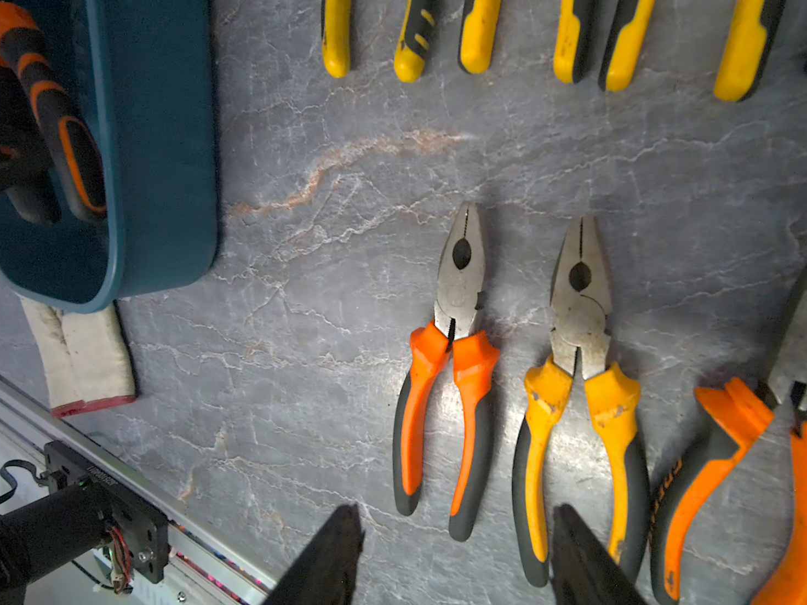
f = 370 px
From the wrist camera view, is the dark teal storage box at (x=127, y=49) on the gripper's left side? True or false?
true
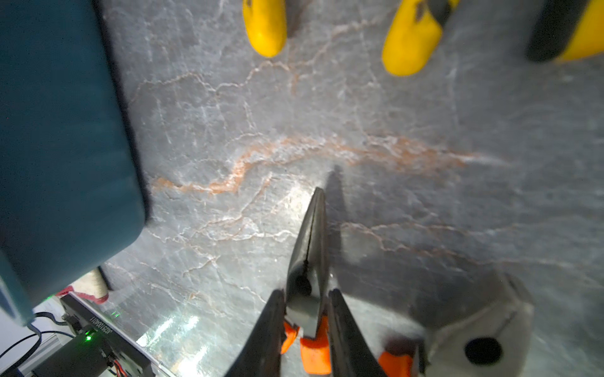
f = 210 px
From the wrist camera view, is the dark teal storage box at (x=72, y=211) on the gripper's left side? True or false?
true
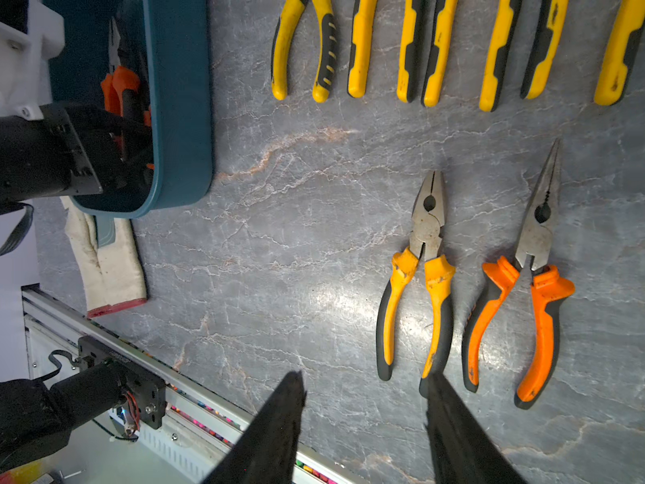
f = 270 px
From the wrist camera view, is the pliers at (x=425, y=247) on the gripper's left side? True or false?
false
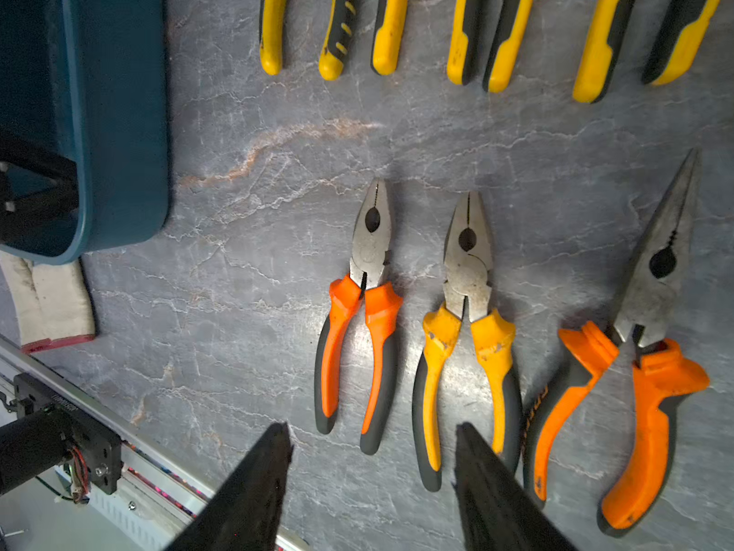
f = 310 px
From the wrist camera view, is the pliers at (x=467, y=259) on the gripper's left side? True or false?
false
